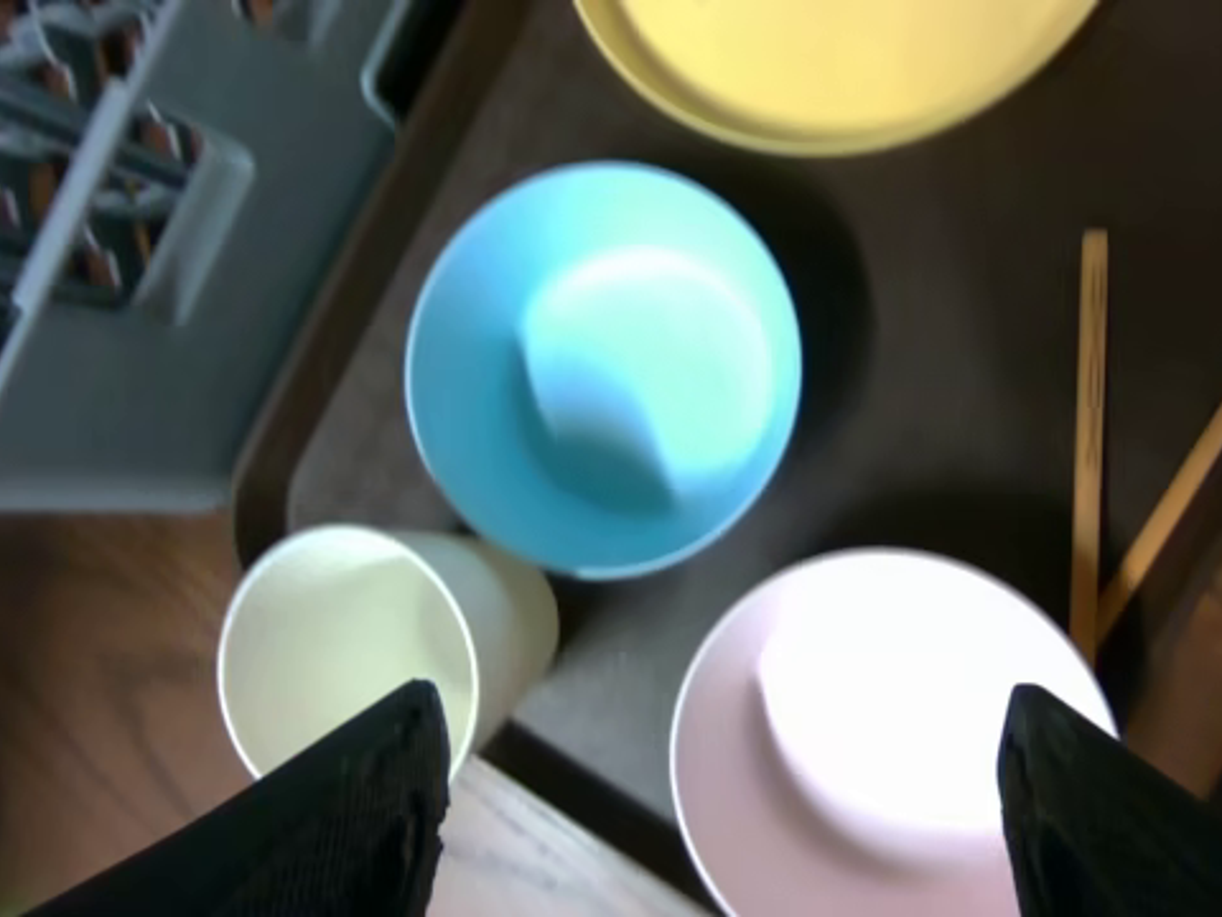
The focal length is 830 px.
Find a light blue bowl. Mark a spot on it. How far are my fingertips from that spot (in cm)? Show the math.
Where the fingertips would meet: at (710, 758), depth ~ 9.5 cm
Light blue bowl: at (604, 332), depth ~ 28.3 cm
Ahead = object depth - fingertip depth = 28.3 - 9.5 = 18.8 cm
Right of the fingertips ~ -3.7 cm
Down from the fingertips ~ -7.7 cm
Distance = sqrt(ahead**2 + right**2 + down**2) = sqrt(18.8**2 + (-3.7)**2 + (-7.7)**2) = 20.6 cm
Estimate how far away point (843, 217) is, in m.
0.274
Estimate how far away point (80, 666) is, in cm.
32.9
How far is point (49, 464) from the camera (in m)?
0.241
